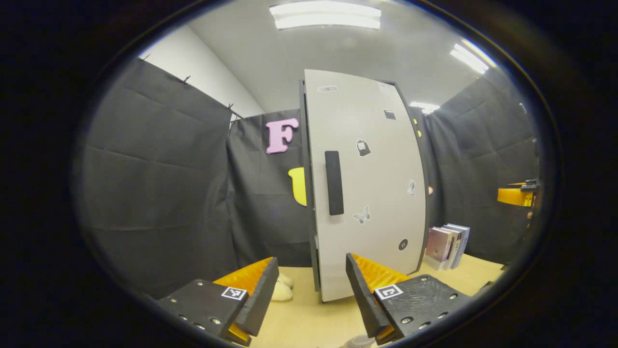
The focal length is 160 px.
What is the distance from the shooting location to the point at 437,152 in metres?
1.005

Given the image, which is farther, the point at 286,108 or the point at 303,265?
the point at 286,108

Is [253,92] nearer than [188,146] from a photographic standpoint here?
No

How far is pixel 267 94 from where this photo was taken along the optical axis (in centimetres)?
262.1

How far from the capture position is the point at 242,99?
2.188m

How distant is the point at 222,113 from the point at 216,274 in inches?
59.43

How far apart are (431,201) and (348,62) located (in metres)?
2.423

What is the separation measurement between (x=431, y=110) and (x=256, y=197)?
1.963 m

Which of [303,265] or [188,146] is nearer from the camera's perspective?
[188,146]

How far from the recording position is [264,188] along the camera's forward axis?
1130 millimetres

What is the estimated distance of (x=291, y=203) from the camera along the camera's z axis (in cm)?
108.6

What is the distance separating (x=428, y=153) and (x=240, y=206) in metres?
1.650

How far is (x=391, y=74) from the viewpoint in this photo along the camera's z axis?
1.762m

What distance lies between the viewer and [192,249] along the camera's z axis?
62.6 cm

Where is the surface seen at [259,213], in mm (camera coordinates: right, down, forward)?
(-363, 314, 1074)

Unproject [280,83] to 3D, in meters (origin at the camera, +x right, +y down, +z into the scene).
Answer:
(-0.514, -1.931, 2.354)

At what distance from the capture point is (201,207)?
0.815m
